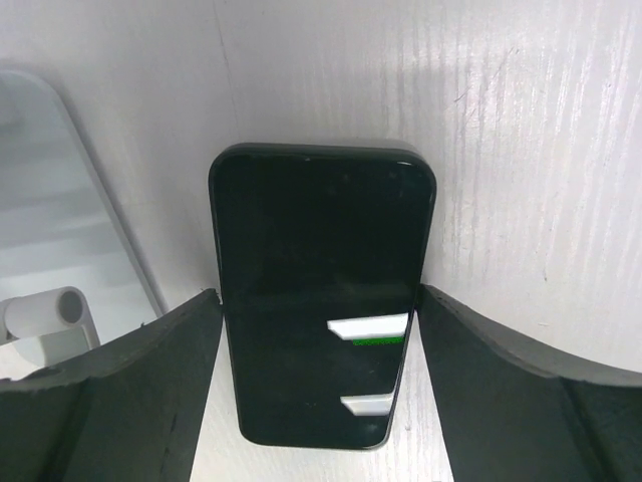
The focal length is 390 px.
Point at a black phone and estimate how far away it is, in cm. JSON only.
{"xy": [322, 226], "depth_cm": 12.7}
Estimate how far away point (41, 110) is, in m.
0.120
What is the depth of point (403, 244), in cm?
12.9
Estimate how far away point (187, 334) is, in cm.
10.9
